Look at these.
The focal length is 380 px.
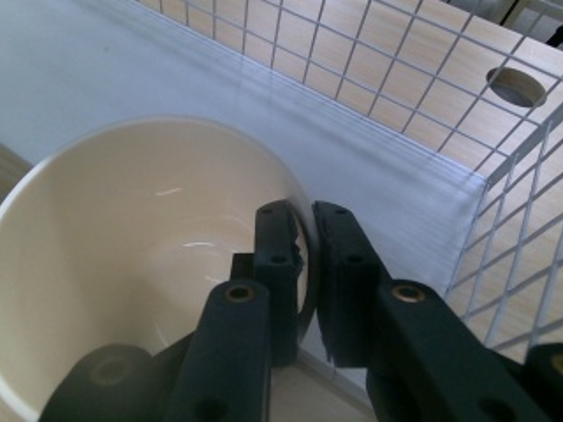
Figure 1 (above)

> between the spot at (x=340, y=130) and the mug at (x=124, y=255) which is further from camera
spot at (x=340, y=130)
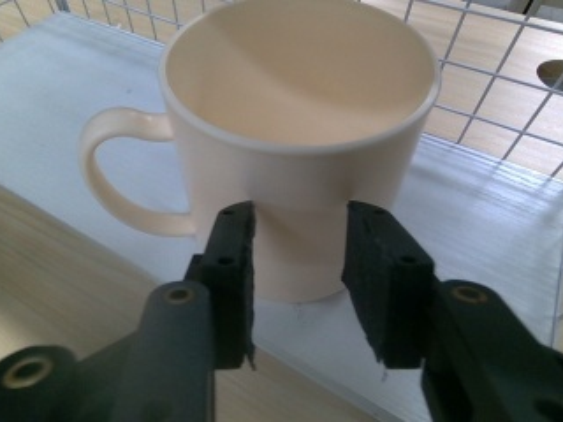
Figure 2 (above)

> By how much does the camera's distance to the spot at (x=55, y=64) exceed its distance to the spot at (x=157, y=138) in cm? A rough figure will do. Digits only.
16
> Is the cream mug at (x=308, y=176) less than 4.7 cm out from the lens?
no
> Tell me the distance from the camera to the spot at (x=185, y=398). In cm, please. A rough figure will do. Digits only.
5
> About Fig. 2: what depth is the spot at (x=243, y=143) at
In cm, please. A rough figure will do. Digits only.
8
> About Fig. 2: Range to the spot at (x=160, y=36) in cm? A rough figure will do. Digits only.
32
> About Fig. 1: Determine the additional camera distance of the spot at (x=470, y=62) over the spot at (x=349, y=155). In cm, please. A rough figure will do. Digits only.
10
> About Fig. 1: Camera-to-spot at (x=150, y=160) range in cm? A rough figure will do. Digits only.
15
